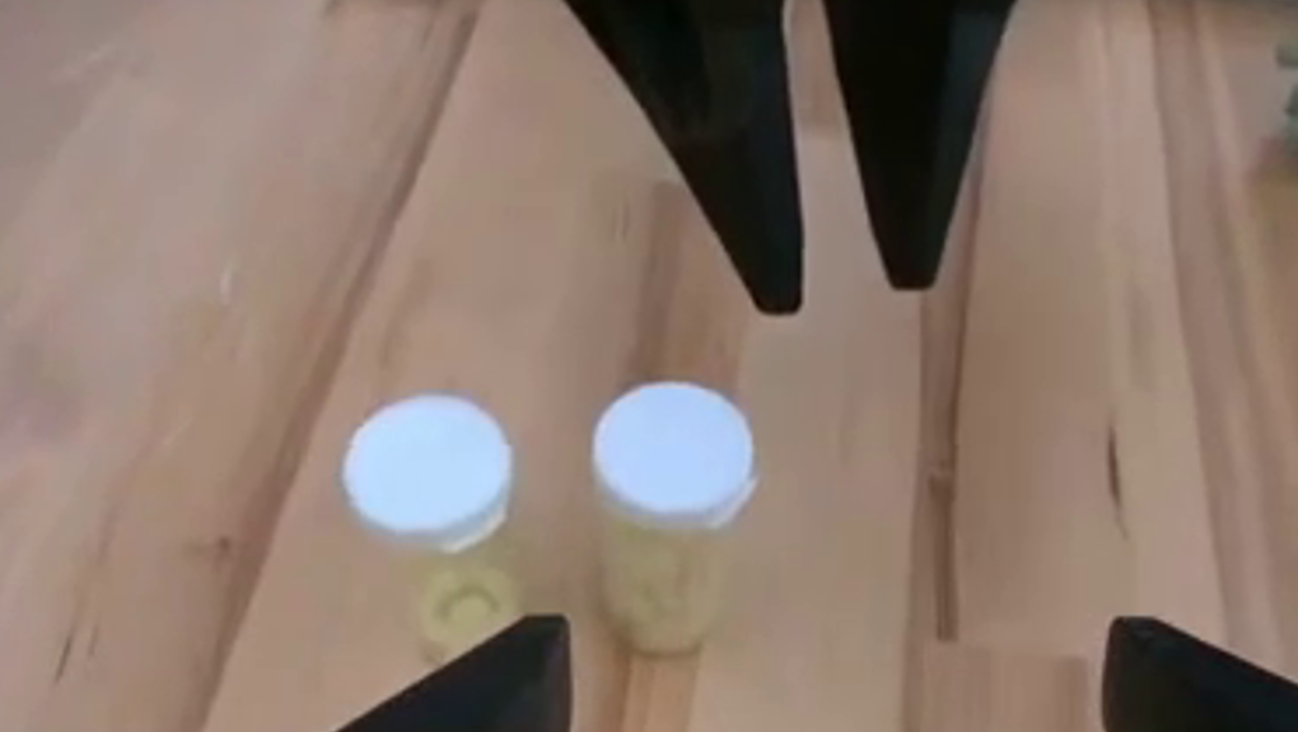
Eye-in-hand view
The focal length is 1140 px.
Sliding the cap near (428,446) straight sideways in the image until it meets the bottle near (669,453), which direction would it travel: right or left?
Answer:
Right
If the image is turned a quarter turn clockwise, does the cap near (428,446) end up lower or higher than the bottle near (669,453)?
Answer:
Higher
